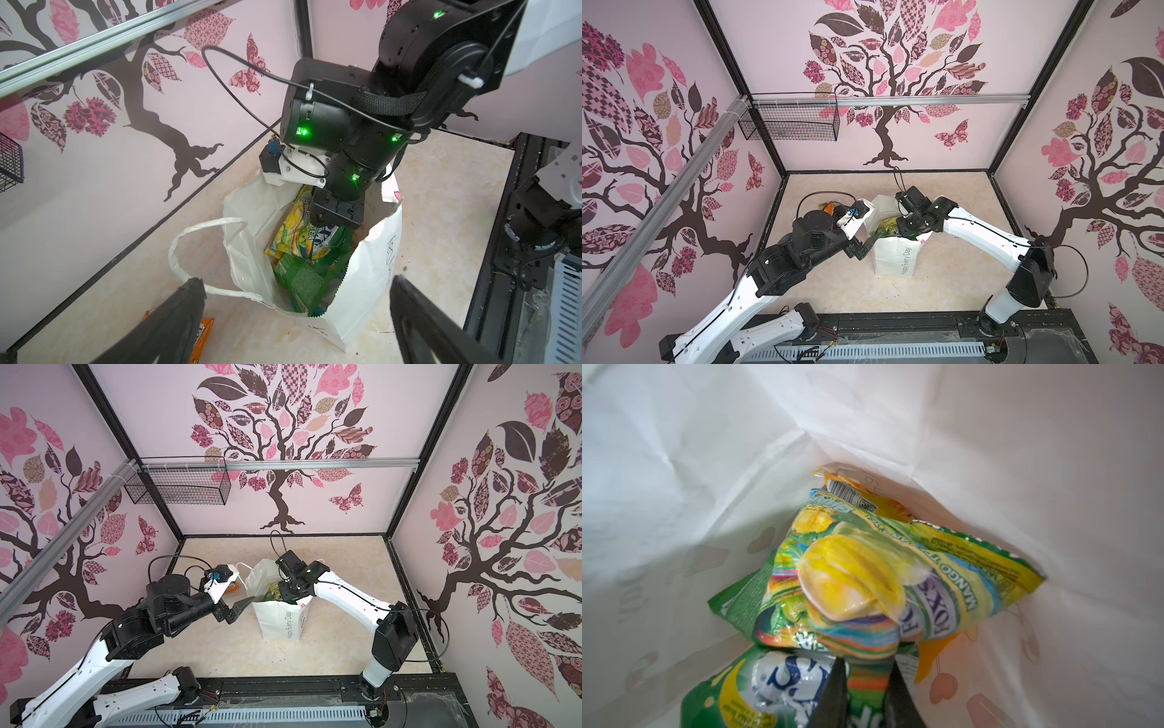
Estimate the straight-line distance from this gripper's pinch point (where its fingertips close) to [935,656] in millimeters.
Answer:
98

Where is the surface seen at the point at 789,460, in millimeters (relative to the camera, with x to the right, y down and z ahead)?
(-52, -49, 139)

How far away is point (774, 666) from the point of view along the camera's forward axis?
0.09 m

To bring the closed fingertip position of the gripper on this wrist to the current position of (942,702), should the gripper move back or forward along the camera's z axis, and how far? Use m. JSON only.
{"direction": "forward", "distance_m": 0.058}

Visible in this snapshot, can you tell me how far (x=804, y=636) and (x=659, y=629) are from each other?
0.12m

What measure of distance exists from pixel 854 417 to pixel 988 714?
168 mm

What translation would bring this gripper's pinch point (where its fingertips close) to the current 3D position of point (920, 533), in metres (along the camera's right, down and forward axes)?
(0.028, -0.052, 0.005)

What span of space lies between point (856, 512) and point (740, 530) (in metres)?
0.11

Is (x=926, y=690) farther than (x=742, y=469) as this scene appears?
Yes

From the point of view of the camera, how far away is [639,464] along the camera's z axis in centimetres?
8.3

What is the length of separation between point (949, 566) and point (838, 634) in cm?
5.2

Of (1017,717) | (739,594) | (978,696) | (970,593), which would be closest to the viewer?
(970,593)

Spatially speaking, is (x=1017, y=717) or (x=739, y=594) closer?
(x=1017, y=717)

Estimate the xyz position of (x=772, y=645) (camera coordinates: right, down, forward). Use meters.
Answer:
(-0.043, 0.048, 0.095)

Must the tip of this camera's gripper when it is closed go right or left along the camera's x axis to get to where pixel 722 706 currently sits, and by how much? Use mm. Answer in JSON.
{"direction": "left", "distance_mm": 59}

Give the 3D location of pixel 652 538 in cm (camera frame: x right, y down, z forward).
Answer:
(-11.6, 0.1, 11.1)

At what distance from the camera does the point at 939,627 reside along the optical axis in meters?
0.08

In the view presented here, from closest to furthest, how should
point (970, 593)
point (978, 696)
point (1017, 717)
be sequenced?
point (970, 593)
point (1017, 717)
point (978, 696)

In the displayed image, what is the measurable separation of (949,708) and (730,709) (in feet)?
0.46

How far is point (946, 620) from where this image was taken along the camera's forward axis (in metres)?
0.08

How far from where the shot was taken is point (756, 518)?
6.55 inches

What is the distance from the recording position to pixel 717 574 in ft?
0.54

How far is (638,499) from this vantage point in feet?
0.30

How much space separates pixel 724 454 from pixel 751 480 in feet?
0.10

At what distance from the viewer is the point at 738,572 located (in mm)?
182

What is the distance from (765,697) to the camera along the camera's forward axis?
0.285 ft
